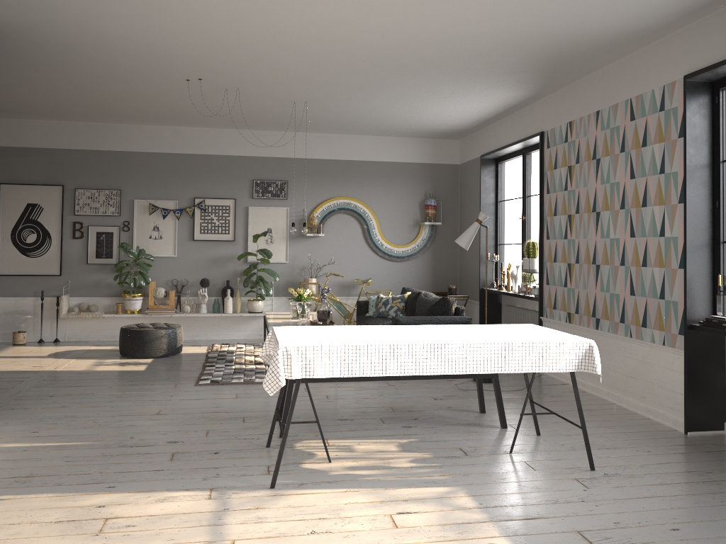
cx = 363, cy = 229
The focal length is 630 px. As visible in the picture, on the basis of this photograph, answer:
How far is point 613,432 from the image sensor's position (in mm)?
4553

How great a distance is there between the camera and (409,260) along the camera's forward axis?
938 centimetres

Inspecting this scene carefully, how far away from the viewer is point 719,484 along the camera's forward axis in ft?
11.7

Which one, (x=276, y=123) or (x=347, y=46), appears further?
(x=276, y=123)

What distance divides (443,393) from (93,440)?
9.70ft

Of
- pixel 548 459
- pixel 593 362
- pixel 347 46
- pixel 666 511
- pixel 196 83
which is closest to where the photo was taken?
pixel 666 511

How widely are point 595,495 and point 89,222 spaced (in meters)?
7.40

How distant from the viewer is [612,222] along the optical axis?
5.56 m

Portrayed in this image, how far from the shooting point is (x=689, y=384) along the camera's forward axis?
4541mm

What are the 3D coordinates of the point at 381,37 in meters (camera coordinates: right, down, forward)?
(0.14, -1.53, 5.00)

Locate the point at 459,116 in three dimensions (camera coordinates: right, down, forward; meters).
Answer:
(1.21, -1.43, 7.93)

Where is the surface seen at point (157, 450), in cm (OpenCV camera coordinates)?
(-132, 142, 401)

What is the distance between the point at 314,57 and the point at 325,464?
3.43 m

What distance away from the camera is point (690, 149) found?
460cm

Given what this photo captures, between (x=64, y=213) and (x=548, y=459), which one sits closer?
(x=548, y=459)

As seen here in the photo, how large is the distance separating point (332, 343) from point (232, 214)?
5772 mm

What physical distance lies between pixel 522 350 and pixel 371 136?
20.2ft

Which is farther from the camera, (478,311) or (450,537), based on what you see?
(478,311)

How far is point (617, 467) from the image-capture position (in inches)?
151

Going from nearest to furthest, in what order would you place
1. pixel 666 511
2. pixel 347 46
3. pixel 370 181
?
pixel 666 511 < pixel 347 46 < pixel 370 181

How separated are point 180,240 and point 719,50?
6887 millimetres

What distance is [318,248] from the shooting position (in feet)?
30.1

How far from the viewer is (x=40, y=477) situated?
3.53m
